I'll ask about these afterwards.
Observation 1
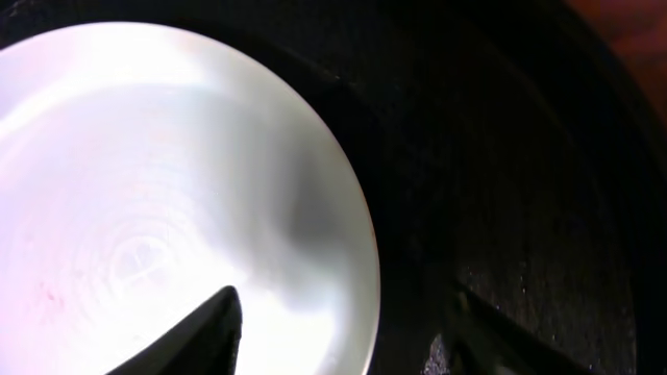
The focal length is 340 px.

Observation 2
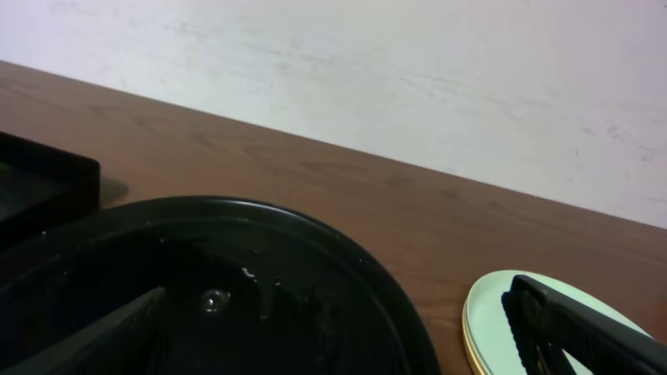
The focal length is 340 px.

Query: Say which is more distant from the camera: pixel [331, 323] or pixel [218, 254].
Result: Pixel [218, 254].
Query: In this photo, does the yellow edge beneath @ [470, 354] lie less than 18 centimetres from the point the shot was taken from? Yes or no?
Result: No.
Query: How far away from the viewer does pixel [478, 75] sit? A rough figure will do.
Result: 52 centimetres.
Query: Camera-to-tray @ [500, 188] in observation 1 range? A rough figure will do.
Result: 14 centimetres.
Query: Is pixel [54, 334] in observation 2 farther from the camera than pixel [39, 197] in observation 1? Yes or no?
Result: Yes.
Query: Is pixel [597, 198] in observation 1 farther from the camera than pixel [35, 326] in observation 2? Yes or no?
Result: No.
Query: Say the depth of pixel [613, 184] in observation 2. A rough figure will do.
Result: 56 centimetres.
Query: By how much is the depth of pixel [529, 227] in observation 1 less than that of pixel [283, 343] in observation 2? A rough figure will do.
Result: 13 centimetres.
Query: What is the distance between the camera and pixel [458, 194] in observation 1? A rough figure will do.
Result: 14 centimetres.
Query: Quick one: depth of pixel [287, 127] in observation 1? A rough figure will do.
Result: 13 centimetres.
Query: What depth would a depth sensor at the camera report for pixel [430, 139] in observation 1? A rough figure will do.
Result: 14 centimetres.
